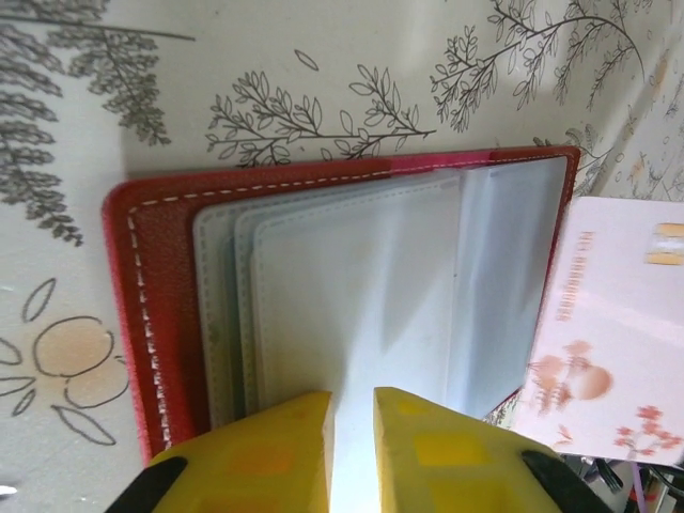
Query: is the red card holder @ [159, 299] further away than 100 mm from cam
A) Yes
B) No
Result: B)
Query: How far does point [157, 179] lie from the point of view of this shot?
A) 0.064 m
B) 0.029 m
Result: A)
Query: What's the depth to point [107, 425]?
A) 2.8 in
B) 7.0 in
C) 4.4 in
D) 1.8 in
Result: A)
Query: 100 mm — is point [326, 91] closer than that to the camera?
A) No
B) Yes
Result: B)
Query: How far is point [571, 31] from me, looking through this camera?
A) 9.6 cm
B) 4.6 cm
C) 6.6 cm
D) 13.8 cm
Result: D)
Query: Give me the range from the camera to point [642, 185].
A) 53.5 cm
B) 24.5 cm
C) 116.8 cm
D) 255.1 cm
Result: B)
